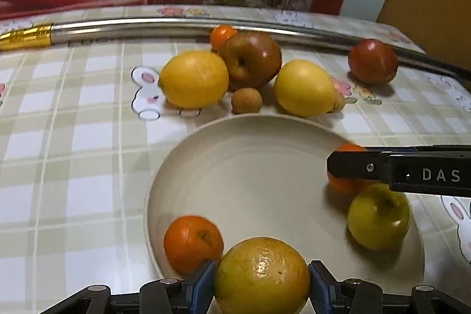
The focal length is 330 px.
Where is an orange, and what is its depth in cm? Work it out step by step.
Position in the image: (192, 238)
Edges: (165, 254), (218, 230)
Span in pixels = √((218 - 165)² + (254 - 230)²) = 58 px
True span ≈ 3.3 cm
Depth = focal length × true span / span in pixels = 330 × 3.3 / 58 = 18.8 cm
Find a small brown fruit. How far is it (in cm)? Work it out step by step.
Position in the image: (247, 101)
Edges: (231, 101), (261, 99)
Span in pixels = √((261 - 231)² + (101 - 99)²) = 30 px
True span ≈ 2.8 cm
Depth = focal length × true span / span in pixels = 330 × 2.8 / 30 = 30.8 cm
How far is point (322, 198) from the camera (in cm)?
25.3
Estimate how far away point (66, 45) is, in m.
0.33
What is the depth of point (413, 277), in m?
0.20
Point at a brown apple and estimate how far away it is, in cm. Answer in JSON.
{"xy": [252, 55], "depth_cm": 29.2}
